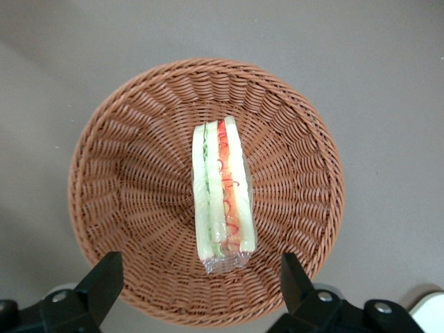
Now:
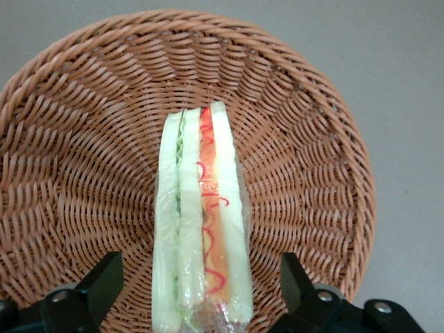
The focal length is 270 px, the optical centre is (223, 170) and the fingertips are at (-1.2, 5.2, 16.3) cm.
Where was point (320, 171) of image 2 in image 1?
[305, 160]
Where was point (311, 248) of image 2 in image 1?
[302, 217]
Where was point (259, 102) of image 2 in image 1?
[259, 113]
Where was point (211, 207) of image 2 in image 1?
[228, 187]
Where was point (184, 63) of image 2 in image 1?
[204, 90]
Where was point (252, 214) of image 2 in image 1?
[258, 193]
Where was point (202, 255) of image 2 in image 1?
[224, 215]
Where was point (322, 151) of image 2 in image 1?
[305, 146]
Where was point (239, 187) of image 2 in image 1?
[246, 175]
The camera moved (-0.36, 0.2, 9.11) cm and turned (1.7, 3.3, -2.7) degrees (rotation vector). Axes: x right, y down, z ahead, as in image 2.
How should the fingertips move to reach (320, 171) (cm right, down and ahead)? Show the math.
In image 1: (305, 160)
Lens distortion: small
Without the rotation = (305, 160) rotated by (-1.7, -3.3, 2.7) degrees = (288, 172)
Parallax in x = 288 - 320 = -32 px
Pixels from centre = 288 - 223 = 65 px
Depth = (focal length × move right - pixels from centre × move ahead) / parallax = (270 × (-0.36) - 65 × 9.11) / (-32) = (-97.2 - 592.15) / (-32) = -689.35 / (-32) = 21.5 cm
Right of the camera = (x - centre x) × depth / focal length = (320 - 223) × 21.5 / 270 = 7.7 cm
Down from the camera = (y - centre y) × depth / focal length = (171 - 170) × 21.5 / 270 = 0.1 cm
Offset = (right, down, depth) - fingertips = (7.7, 0.1, 21.5) - (-1.2, 5.2, 16.3) = (8.9, -5.1, 5.2) cm
Would the fingertips close on that exact spot? no
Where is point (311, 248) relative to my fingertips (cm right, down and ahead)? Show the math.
In image 1: (302, 217)
Lens distortion: small
Without the rotation = (302, 217) rotated by (-1.7, -3.3, 2.7) degrees = (283, 228)
Parallax in x = 283 - 311 = -28 px
Pixels from centre = 283 - 223 = 60 px
Depth = (focal length × move right - pixels from centre × move ahead) / parallax = (270 × (-0.36) - 60 × 9.11) / (-28) = (-97.2 - 546.6) / (-28) = -643.8 / (-28) = 23.0 cm
Right of the camera = (x - centre x) × depth / focal length = (311 - 223) × 23.0 / 270 = 7.5 cm
Down from the camera = (y - centre y) × depth / focal length = (248 - 170) × 23.0 / 270 = 6.6 cm
Offset = (right, down, depth) - fingertips = (7.5, 6.6, 23.0) - (-1.2, 5.2, 16.3) = (8.7, 1.4, 6.7) cm
Would the fingertips close on that exact spot? no
